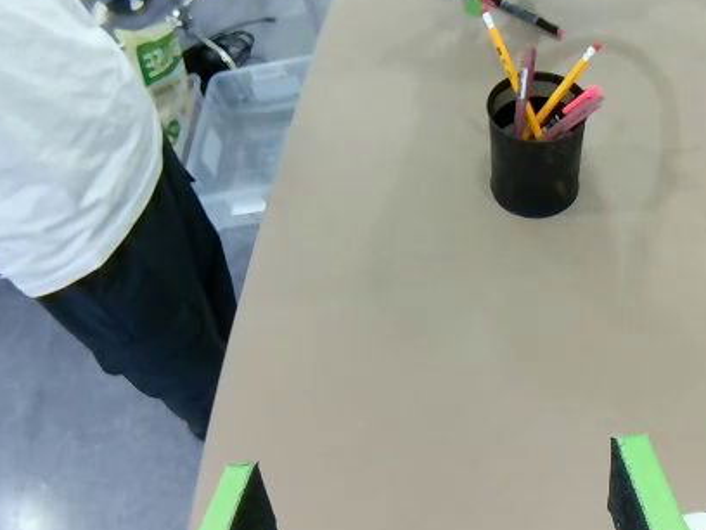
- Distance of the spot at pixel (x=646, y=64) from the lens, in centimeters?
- 61.6 cm
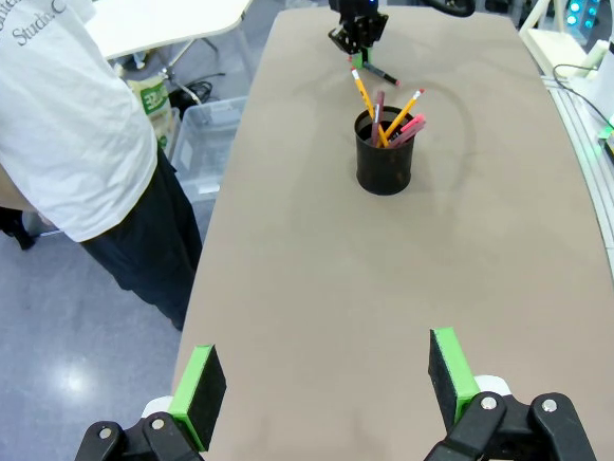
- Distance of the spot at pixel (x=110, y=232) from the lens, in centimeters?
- 74.5 cm
